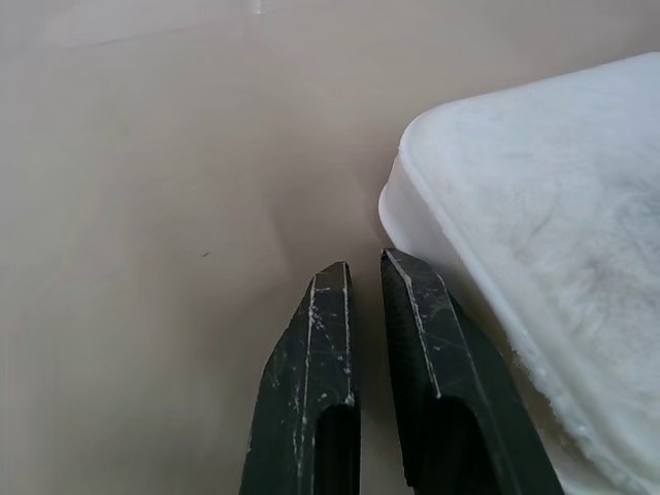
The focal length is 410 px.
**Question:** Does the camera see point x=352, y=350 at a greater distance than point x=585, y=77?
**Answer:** No

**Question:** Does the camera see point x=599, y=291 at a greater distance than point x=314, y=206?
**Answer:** No

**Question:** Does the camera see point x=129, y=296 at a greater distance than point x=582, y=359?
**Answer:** Yes

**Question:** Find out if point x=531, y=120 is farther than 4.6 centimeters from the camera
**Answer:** Yes

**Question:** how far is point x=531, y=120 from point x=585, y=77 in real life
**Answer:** approx 3.0 centimeters

